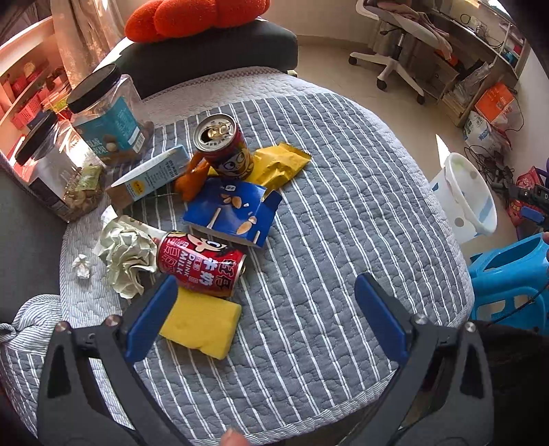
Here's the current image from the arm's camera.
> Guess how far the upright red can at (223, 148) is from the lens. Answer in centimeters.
19.6
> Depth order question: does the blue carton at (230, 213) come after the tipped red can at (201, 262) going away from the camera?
Yep
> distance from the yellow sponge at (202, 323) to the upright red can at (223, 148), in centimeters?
17.1
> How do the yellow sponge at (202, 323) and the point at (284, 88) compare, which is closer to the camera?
yellow sponge at (202, 323)
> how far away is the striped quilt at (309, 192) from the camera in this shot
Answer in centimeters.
28.0
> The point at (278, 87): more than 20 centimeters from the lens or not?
Yep
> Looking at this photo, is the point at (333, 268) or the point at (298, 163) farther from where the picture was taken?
point at (298, 163)
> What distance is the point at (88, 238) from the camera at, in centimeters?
23.6
